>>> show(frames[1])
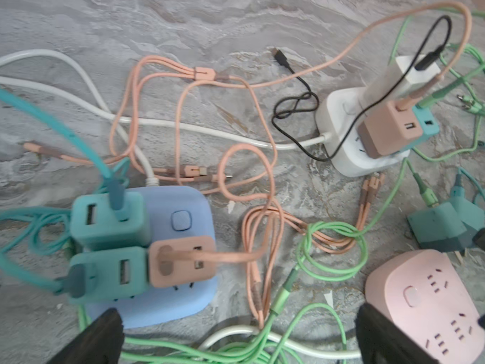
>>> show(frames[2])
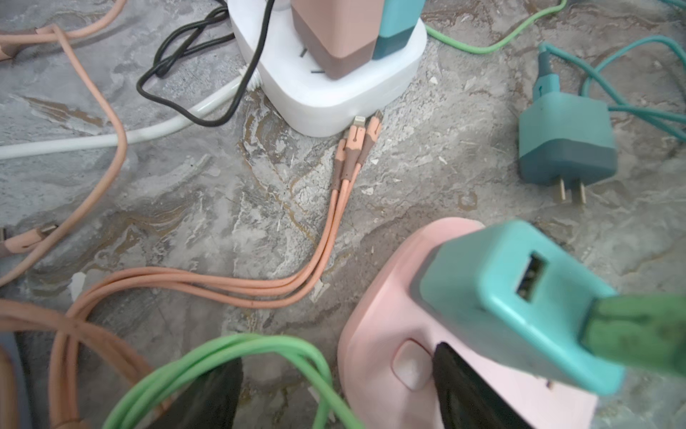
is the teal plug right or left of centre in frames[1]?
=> left
